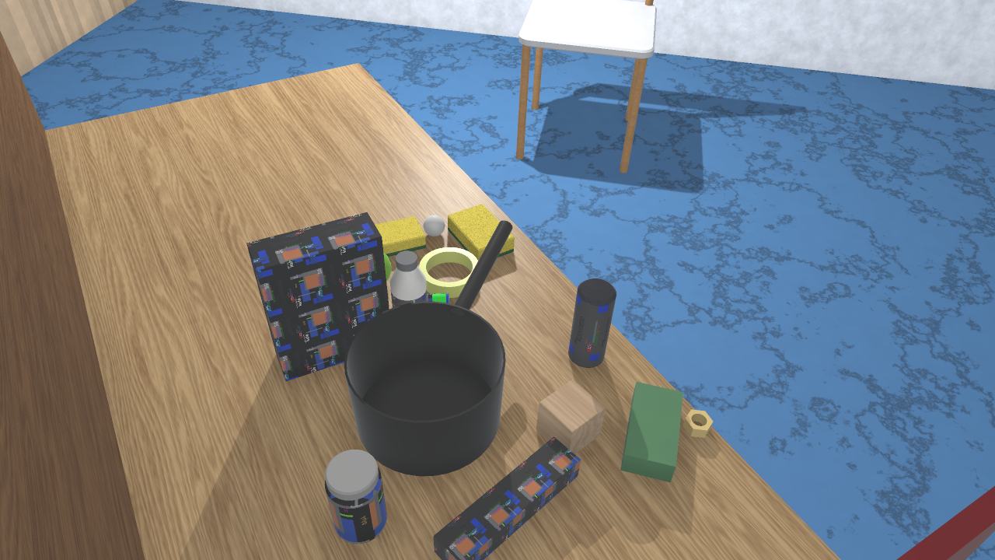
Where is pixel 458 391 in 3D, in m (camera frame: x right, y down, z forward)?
(-0.055, 0.155, 0.983)

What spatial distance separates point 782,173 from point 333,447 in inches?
85.11

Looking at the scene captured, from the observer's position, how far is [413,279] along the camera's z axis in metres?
0.985

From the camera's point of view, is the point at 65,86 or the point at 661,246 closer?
the point at 661,246

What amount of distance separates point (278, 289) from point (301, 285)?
0.029m

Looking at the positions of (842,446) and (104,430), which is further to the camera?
(842,446)

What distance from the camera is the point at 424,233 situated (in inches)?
47.38

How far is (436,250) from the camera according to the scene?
46.27 inches

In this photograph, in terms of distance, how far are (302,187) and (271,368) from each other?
1.479 feet

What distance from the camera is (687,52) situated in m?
3.275

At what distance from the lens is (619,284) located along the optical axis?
6.893 feet

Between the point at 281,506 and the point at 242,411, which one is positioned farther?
the point at 242,411

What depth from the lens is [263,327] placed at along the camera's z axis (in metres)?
1.068

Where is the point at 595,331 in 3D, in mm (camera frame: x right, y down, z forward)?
(134, 71, 971)

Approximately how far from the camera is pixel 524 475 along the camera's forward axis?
0.848 m

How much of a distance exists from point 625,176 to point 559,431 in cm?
177.0

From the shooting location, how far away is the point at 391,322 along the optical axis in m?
0.954
